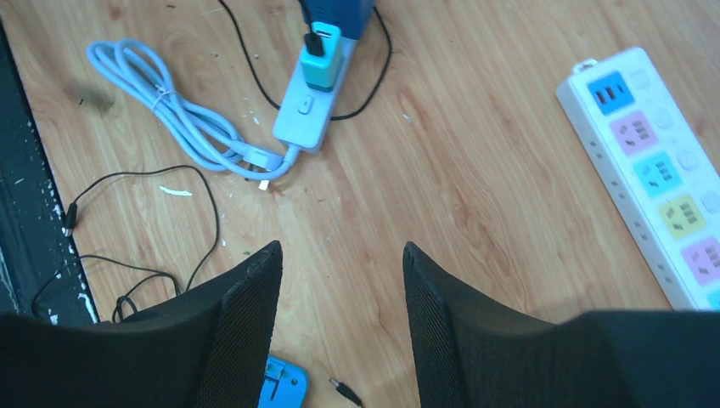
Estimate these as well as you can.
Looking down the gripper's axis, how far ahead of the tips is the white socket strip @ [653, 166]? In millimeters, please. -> About 155 mm
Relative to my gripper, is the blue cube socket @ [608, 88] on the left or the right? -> Right
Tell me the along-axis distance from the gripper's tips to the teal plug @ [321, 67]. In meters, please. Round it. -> About 0.19 m
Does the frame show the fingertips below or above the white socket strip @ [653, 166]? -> Below
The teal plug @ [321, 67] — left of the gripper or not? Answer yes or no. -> Yes
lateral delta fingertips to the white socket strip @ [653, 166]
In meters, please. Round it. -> Right: 0.27 m
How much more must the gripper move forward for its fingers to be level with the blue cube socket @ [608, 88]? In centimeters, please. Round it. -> About 22 cm
